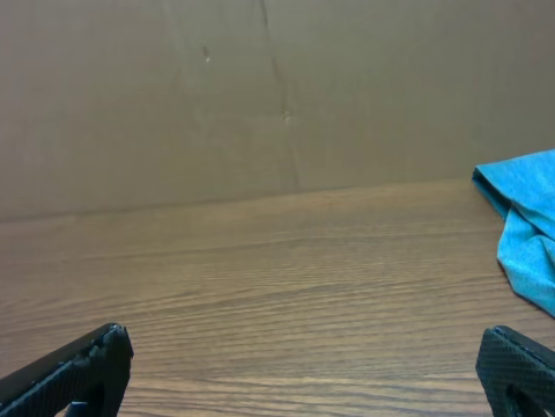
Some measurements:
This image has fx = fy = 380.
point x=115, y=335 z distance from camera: 9 centimetres
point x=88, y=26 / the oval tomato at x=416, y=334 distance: oval tomato not visible
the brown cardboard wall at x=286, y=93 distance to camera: 57 centimetres
